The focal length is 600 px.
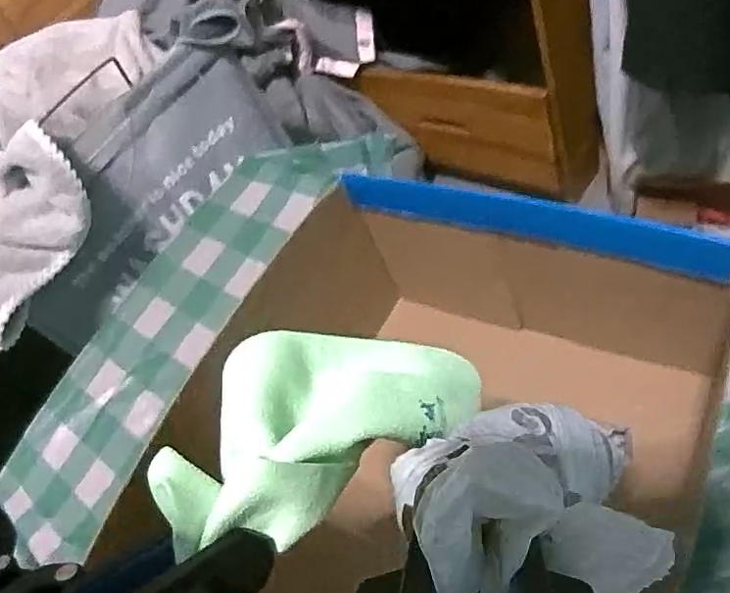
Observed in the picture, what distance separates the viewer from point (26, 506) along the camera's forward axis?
0.43m

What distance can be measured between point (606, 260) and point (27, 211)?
1.497 feet

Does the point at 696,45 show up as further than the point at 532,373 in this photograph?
Yes

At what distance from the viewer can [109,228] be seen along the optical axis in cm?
54.8

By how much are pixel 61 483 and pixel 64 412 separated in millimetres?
67

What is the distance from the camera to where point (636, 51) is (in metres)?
0.49

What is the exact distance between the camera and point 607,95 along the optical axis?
2.080 feet

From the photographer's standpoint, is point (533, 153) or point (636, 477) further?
point (533, 153)

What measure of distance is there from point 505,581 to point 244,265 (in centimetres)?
44.2

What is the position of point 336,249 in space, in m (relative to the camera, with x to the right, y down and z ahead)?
(-0.017, -0.028, 0.354)

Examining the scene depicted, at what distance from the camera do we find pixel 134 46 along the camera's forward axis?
660 millimetres

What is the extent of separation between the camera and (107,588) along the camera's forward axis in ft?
0.42

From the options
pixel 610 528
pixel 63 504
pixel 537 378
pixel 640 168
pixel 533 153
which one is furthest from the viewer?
pixel 533 153

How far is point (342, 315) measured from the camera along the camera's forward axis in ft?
1.22

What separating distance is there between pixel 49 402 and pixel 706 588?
52.3cm

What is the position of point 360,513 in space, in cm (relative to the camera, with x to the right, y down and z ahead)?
(-0.5, 12.1, 32.7)

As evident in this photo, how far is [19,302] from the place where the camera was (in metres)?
0.45

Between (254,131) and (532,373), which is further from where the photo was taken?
(254,131)

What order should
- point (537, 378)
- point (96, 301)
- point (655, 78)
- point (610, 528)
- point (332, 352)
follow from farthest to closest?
point (96, 301)
point (655, 78)
point (537, 378)
point (332, 352)
point (610, 528)

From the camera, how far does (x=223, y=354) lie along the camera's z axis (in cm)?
29.9

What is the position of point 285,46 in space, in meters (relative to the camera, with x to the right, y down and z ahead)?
(-0.140, -0.407, 0.924)

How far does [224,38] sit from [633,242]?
0.47 metres

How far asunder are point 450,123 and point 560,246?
2.204 feet
